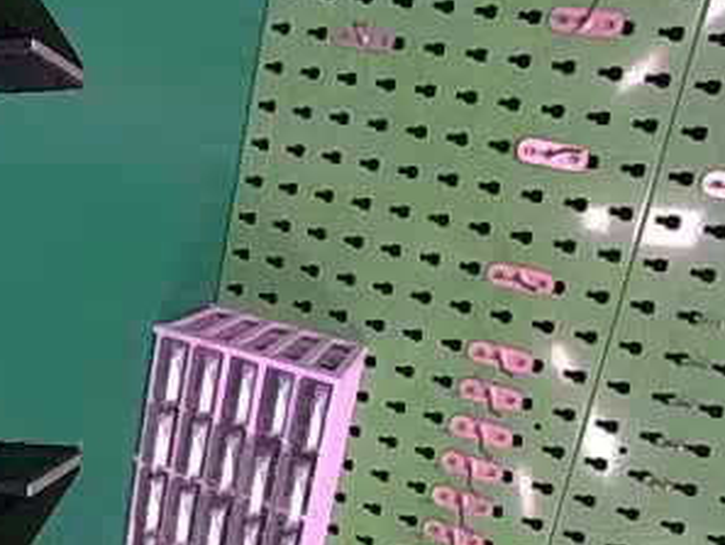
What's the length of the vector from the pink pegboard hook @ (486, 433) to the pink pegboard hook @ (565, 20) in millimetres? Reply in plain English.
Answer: Straight line: 500mm.
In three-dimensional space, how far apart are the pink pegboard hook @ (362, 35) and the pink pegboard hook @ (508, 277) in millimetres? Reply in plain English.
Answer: I get 347mm.
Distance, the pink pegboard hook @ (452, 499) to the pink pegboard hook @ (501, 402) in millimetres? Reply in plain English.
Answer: About 148mm, straight-line.
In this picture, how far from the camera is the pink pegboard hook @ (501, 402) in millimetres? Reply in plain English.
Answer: 654mm, roughly.
